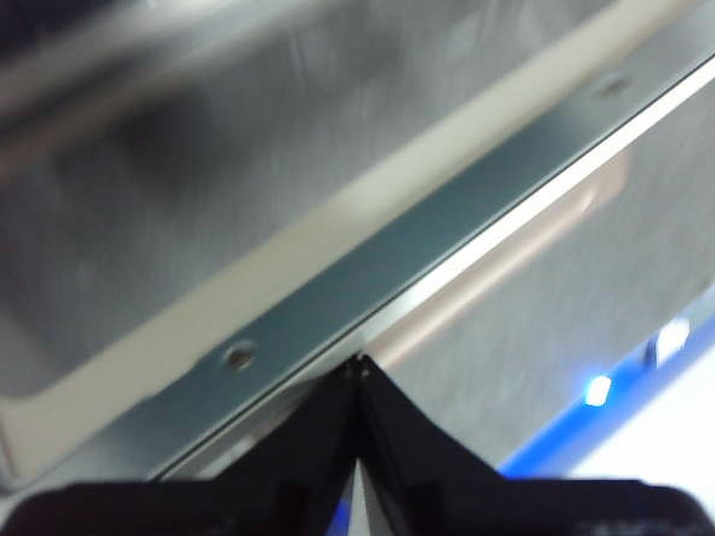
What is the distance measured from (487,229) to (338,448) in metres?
0.073

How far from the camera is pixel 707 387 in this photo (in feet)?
1.107

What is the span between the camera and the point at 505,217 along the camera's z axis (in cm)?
14.3

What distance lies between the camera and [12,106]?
0.258 metres

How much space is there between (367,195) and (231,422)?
7.5 centimetres

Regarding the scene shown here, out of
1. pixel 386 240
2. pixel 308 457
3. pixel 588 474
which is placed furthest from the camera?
pixel 588 474

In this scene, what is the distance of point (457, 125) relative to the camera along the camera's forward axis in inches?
6.90

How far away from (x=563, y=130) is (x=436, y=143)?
3.8 cm

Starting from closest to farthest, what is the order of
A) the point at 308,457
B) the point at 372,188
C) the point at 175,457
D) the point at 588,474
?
1. the point at 308,457
2. the point at 175,457
3. the point at 372,188
4. the point at 588,474

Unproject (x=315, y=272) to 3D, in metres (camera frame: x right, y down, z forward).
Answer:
(-0.011, 0.001, 0.146)

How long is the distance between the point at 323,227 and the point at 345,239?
11 millimetres

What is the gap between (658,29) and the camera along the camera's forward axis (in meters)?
0.170

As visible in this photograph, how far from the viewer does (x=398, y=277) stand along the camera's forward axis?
137 mm

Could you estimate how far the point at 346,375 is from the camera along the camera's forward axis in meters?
0.117

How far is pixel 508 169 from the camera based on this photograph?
0.494ft

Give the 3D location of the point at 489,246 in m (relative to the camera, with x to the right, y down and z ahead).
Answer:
(0.035, -0.006, 0.146)

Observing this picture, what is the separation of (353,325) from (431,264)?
0.082ft

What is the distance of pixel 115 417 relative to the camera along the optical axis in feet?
0.437

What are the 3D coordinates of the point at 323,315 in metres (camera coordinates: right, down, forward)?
(-0.008, 0.012, 0.135)

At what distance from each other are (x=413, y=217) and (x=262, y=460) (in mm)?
82

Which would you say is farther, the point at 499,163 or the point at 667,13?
the point at 667,13

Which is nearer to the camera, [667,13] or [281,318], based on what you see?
[281,318]

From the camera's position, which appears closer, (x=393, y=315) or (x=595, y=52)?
(x=393, y=315)
